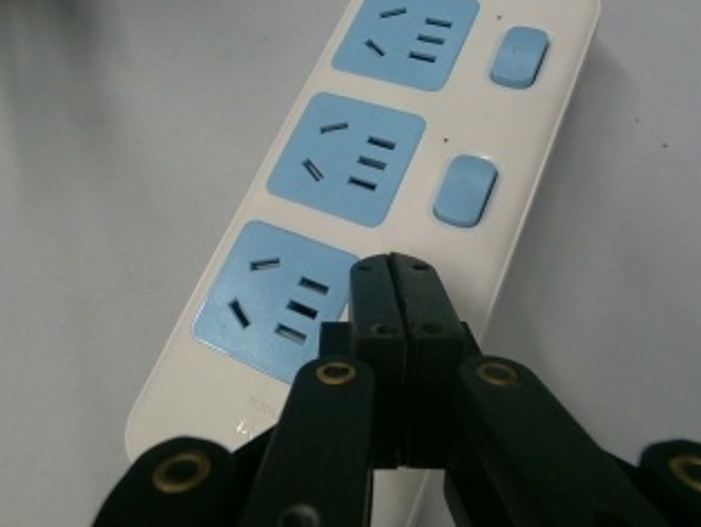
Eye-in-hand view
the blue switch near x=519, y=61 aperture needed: 11 mm.
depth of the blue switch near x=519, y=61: 127 mm.
